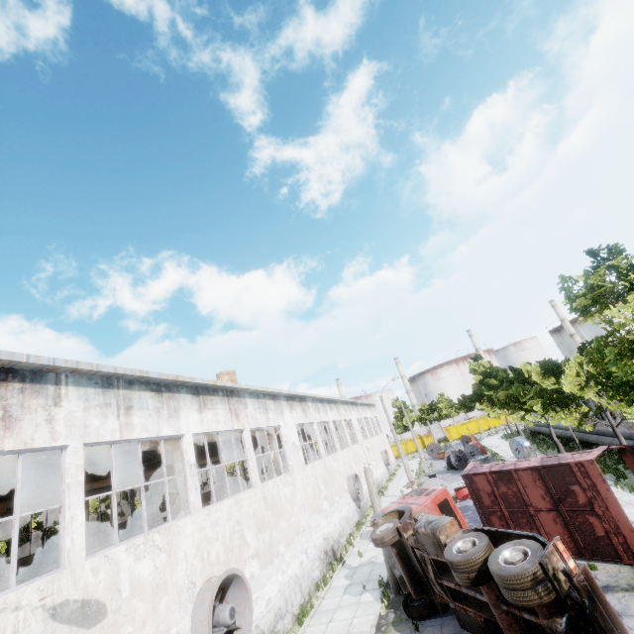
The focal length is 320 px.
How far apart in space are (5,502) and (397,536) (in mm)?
21788

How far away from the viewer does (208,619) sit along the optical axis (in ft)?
28.9

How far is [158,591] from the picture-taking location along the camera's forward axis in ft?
28.0

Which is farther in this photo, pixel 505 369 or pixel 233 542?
pixel 505 369

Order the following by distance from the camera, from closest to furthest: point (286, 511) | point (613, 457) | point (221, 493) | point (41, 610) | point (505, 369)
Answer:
point (41, 610)
point (286, 511)
point (613, 457)
point (221, 493)
point (505, 369)

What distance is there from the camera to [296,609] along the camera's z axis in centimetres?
1357

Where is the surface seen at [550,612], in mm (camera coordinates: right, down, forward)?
(4936, 6256, 6707)

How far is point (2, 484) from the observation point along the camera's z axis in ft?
57.3

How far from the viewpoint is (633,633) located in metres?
7.65

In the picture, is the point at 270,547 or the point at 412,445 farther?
the point at 412,445

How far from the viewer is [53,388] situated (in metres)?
8.15

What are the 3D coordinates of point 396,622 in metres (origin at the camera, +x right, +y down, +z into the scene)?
(2.78, 10.63, 11.03)

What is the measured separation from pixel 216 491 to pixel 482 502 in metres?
32.9

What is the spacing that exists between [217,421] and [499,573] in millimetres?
10715

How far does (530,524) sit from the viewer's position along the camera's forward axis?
12461 millimetres

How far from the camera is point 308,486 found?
19078 mm

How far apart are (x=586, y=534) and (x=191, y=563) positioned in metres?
13.3

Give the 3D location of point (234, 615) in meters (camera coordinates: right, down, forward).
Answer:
(-2.52, 9.11, 9.66)

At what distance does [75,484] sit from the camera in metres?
7.75

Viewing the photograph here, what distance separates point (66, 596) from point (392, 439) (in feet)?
231

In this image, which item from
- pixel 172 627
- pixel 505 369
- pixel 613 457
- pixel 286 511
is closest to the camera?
pixel 172 627

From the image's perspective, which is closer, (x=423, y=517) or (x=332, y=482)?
(x=423, y=517)

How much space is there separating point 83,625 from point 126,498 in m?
34.3
